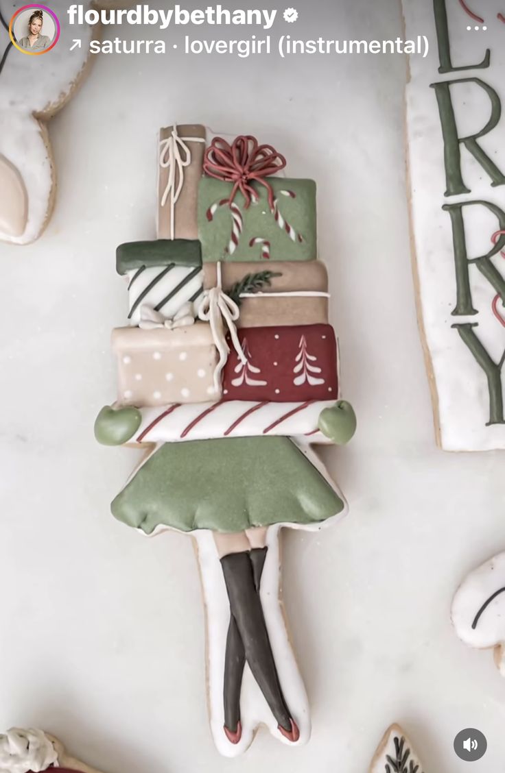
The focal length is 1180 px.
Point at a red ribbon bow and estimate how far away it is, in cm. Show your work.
Position in the image: (243, 165)
Edges: (205, 152), (274, 174)
Size in pixels = √((274 - 205)² + (174 - 152)²) = 72 px
Physical size ≈ 1.4 cm
Depth = focal length × physical size / size in pixels = 1180 × 1.4 / 72 = 22.9 cm
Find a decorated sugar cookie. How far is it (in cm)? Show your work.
Position in the image: (230, 403)
Edges: (216, 138), (248, 741)
Size in pixels = √((248 - 216)² + (741 - 138)²) = 604 px
Physical size ≈ 11.9 cm
Depth = focal length × physical size / size in pixels = 1180 × 11.9 / 604 = 23.2 cm
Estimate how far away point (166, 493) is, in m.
0.23
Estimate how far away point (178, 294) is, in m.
0.23
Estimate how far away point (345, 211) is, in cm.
25.0
